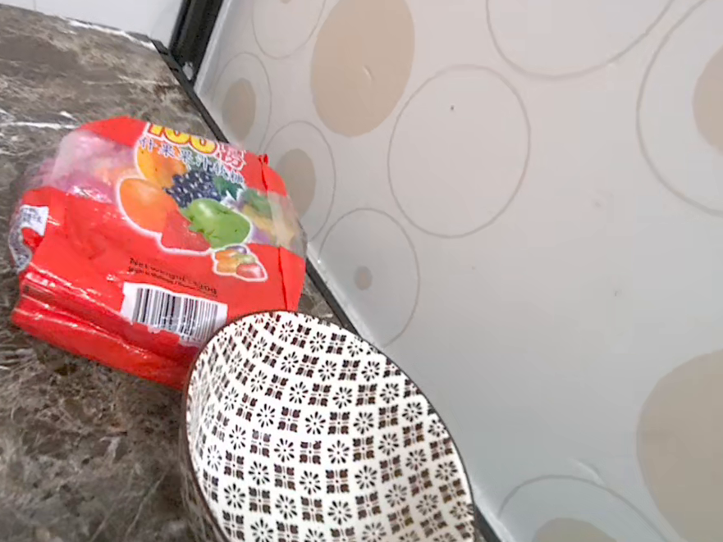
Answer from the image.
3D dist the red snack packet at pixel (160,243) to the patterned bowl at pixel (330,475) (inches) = 4.9
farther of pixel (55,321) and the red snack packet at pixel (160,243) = red snack packet at pixel (160,243)
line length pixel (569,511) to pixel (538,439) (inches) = 1.6
